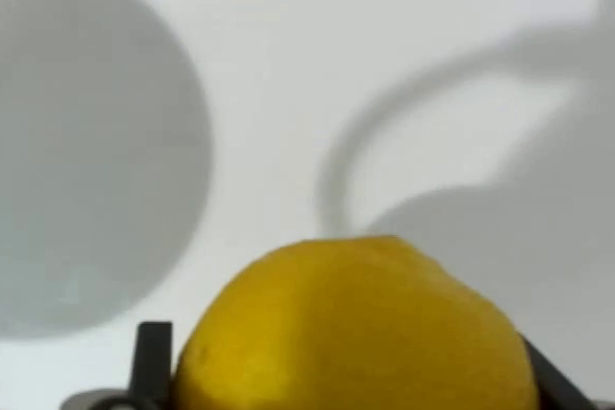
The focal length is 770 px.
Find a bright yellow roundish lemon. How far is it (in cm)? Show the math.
Position in the image: (361, 393)
Edges: (175, 385), (534, 385)
Size in the image = 534 - 175 = 359 px
True size: about 6.3 cm
Distance from the camera = focal length * true size / size in the image = 770 * 6.3 / 359 = 13.5 cm
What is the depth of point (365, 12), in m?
0.19
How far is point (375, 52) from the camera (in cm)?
19.4
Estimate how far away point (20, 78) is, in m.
0.18
